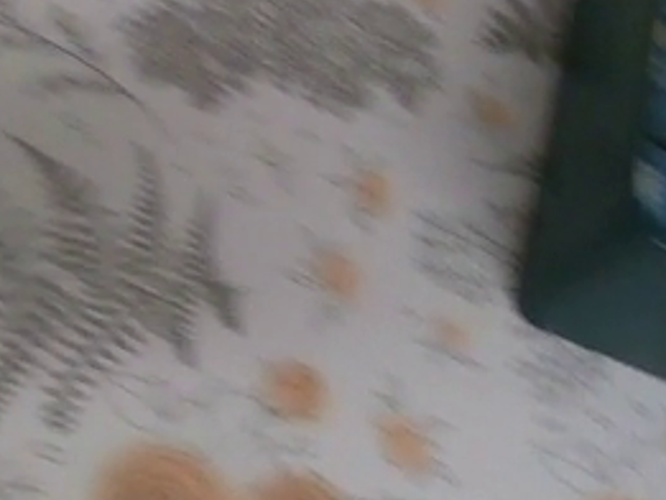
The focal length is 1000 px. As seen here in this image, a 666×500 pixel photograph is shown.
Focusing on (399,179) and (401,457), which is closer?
(401,457)

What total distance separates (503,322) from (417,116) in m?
0.081

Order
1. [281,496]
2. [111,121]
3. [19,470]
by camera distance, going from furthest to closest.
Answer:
[111,121] → [281,496] → [19,470]

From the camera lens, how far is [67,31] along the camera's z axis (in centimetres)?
33.8

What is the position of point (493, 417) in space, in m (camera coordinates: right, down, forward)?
(0.050, 0.053, 0.334)

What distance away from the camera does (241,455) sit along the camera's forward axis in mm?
301

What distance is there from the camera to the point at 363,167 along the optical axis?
35.5cm

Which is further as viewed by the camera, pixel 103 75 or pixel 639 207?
pixel 103 75

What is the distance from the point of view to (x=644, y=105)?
0.306 meters

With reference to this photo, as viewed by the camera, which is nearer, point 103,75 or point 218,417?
point 218,417

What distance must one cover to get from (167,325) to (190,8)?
12.2 cm

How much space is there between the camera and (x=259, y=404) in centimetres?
30.9

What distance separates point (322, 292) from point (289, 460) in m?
0.057

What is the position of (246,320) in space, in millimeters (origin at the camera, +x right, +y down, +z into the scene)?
(-28, 22, 318)

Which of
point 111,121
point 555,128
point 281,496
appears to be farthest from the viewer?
point 555,128

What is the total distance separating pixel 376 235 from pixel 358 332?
3.6 cm

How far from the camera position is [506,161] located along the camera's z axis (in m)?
0.377

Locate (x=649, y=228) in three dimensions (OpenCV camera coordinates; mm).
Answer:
(85, -6, 287)

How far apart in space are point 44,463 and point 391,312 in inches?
4.84

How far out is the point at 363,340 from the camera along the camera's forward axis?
1.080 feet

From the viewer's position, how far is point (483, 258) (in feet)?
1.169

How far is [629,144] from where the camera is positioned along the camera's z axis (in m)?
0.304
